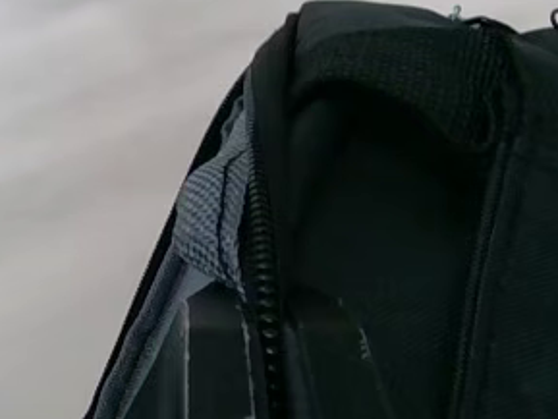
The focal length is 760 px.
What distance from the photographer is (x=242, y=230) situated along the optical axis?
0.090 metres

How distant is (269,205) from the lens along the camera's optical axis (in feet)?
0.303

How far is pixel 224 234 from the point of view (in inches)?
3.62

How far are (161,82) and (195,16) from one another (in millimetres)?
41

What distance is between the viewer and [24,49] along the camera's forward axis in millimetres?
295

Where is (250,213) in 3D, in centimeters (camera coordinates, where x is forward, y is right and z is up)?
(9.2, -0.4, 0.0)

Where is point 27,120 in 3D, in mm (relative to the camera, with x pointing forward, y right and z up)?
(272, -92, 33)

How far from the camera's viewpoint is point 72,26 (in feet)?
0.999

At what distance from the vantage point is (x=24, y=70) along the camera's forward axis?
28.7 cm

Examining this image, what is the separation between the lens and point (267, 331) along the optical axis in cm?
7.7

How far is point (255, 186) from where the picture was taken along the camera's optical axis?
0.312ft

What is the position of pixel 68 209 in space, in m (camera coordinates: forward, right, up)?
(0.247, -0.070, 0.000)

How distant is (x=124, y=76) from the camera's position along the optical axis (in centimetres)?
28.9
